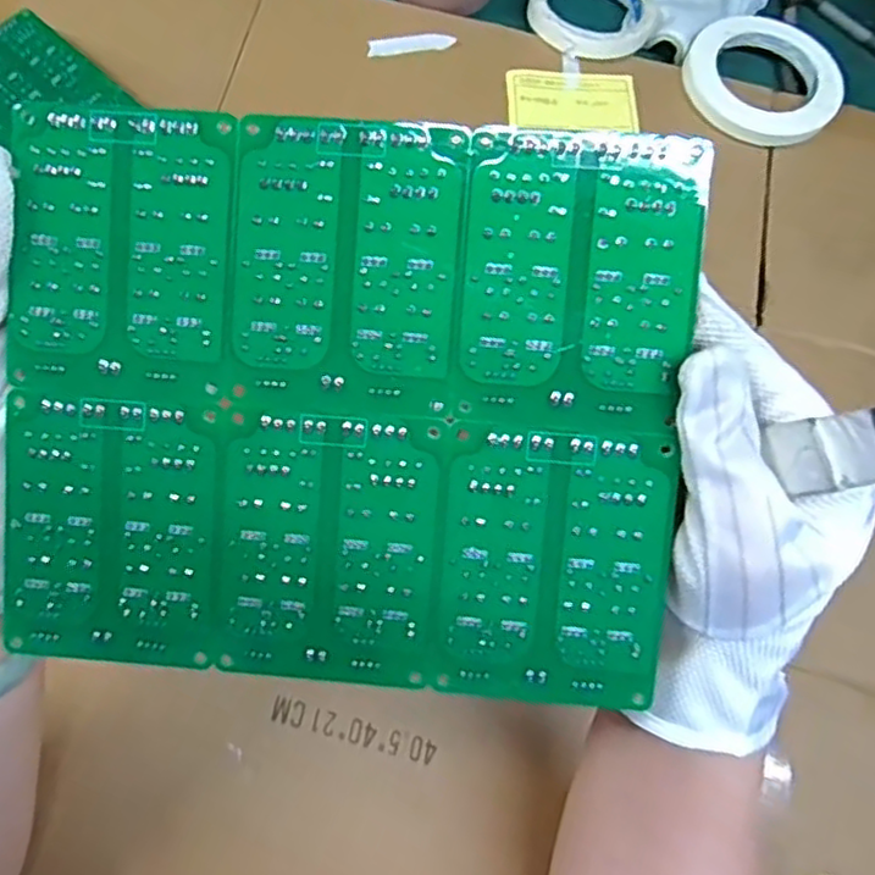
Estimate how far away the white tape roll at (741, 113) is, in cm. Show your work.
Edge pixels: (682, 82), (844, 82)
Physical size: about 12.4 cm
Size in pixels = 844 - 682 = 162 px
Focal length: about 740 px
Depth = focal length * physical size / size in pixels = 740 * 12.4 / 162 = 56.6 cm
